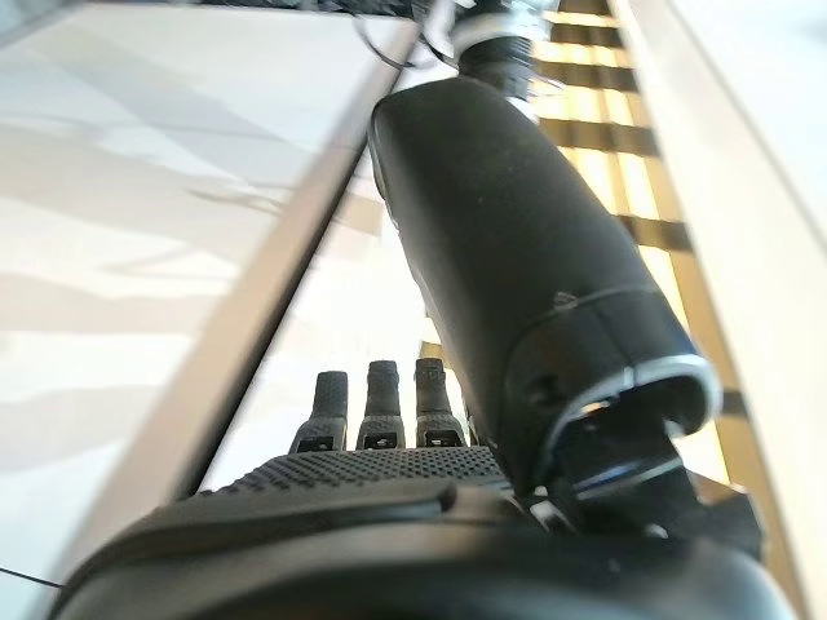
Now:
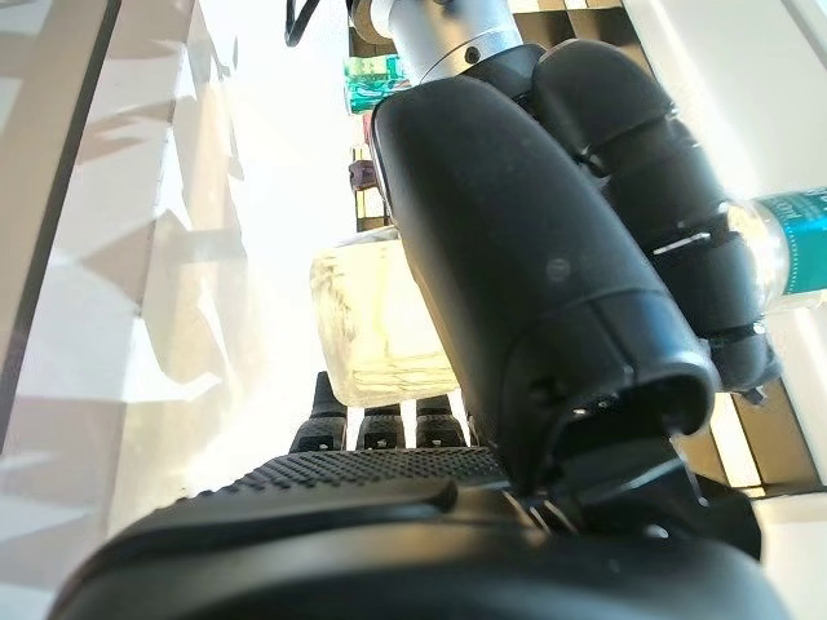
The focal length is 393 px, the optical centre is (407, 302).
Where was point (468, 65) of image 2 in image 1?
hidden
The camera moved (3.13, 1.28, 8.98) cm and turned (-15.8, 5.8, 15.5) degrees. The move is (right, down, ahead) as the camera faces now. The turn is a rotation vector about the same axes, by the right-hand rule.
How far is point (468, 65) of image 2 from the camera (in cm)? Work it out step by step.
In image 1: hidden, so can't triangulate
Estimated depth: about 16.4 cm
